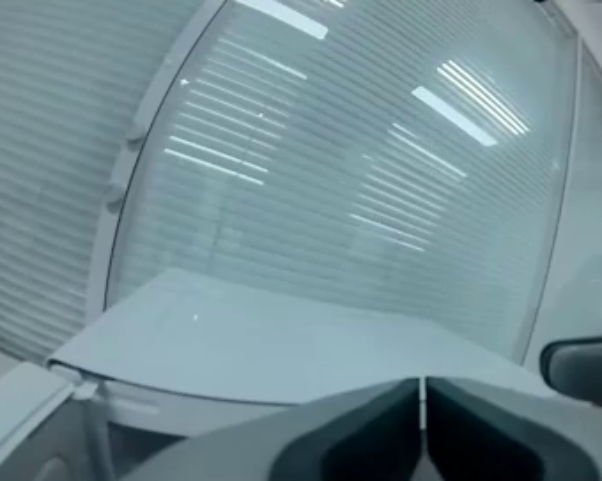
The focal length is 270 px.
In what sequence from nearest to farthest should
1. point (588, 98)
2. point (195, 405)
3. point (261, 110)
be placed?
point (195, 405), point (261, 110), point (588, 98)

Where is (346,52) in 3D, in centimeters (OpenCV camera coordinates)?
(7.0, -41.8, 52.9)

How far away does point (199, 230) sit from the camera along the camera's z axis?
505 mm

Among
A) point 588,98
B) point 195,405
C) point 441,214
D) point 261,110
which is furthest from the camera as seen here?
point 588,98

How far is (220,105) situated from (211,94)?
27 mm

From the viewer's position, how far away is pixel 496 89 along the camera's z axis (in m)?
0.605

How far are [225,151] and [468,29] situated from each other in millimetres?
770

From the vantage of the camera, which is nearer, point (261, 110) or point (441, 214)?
point (261, 110)

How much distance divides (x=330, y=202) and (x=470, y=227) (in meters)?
0.394

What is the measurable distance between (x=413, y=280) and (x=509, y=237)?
1.245 feet

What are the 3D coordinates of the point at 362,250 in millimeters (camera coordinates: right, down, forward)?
(127, 21, 561)

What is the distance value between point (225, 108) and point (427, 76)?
481 millimetres

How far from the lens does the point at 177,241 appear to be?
50.0 centimetres

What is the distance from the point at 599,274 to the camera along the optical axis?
787 millimetres

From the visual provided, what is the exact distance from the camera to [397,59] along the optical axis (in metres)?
0.551

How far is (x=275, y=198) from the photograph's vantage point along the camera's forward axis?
0.525m

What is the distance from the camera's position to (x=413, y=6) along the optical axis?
0.545 metres

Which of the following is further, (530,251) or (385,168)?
(530,251)

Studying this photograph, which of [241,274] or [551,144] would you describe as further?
[551,144]

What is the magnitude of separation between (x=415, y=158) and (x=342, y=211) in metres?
0.224

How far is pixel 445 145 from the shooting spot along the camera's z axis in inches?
23.02

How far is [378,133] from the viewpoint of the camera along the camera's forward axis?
554mm

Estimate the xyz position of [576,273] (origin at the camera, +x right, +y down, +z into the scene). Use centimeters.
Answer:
(116.0, 14.4, 73.5)
